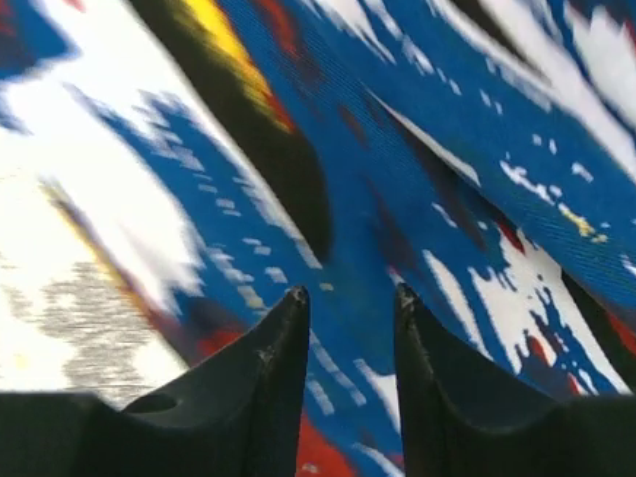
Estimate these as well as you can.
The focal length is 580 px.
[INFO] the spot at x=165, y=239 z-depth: 212 millimeters
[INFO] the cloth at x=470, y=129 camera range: 160 millimeters
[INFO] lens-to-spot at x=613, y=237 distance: 158 millimeters
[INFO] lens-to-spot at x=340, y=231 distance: 185 millimeters
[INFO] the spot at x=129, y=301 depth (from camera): 227 millimeters
